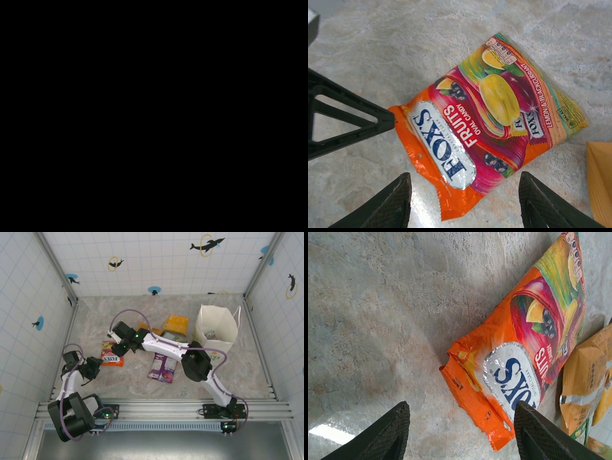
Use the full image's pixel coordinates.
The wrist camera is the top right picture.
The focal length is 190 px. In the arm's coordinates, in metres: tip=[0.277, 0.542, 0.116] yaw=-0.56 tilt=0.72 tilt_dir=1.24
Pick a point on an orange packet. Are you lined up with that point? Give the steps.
Orange packet: pixel (483, 128)
Going straight down, the gripper lands at: (482, 173)
Gap right in the picture: about 0.003 m
Gap up in the picture: about 0.041 m
Picture right, in the arm's axes = (cos(yaw), sin(yaw)) = (cos(-0.56), sin(-0.56)) = (0.847, -0.531)
Picture up, in the arm's axes = (-sin(yaw), cos(yaw)) = (0.531, 0.847)
Move = gap right * picture right + gap up * picture up = 0.003 * (0.847, -0.531) + 0.041 * (0.531, 0.847) = (0.024, 0.033) m
New position = tip + move = (0.277, 0.542) + (0.024, 0.033) = (0.301, 0.575) m
Distance to move = sqrt(0.024^2 + 0.033^2) = 0.041 m
Lined up (within 0.02 m)? 0.041 >= 0.02, so no
